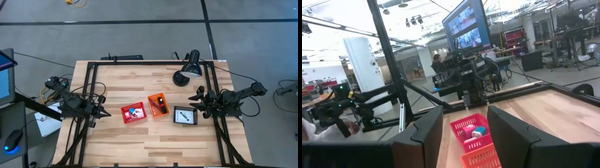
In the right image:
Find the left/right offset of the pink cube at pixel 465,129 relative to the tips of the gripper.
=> 37mm to the right
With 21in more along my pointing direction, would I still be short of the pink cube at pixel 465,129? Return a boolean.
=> False
